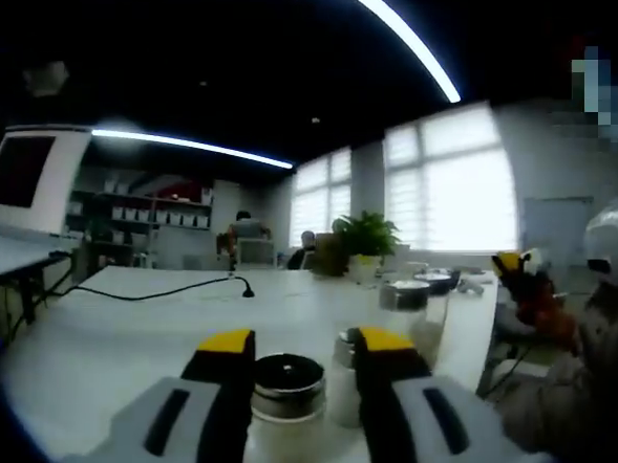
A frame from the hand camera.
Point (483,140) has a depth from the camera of 177.6 centimetres.
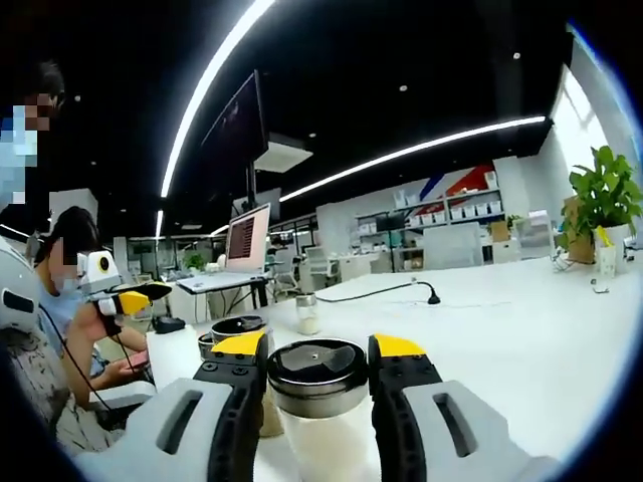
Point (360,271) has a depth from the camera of 347.2 centimetres.
